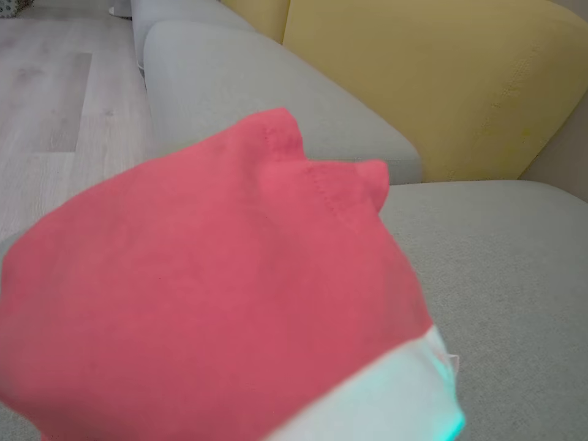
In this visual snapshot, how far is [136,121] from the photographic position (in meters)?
1.318

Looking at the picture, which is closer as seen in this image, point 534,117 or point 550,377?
point 550,377

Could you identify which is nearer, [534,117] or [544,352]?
[544,352]

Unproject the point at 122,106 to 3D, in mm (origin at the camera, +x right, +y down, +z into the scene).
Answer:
(-812, -538, 1394)

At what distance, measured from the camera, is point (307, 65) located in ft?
3.752

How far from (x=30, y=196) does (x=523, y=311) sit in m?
1.137

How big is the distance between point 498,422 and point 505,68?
0.649 meters

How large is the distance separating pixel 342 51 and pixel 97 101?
115.1 centimetres

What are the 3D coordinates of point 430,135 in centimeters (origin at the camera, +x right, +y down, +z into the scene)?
(31.7, -19.8, 73.3)

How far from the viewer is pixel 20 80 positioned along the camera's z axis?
1391 mm

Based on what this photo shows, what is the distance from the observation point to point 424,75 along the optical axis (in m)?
0.740

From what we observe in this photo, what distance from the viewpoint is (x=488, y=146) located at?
72.9cm

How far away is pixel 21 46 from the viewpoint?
69.73 inches

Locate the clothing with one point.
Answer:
(201, 276)

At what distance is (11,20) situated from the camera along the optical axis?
216.5 centimetres

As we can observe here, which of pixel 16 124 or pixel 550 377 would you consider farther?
pixel 16 124

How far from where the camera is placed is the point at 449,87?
0.690 meters

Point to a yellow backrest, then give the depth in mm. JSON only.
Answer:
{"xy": [433, 79], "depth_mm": 718}

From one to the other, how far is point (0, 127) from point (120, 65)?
1004 mm
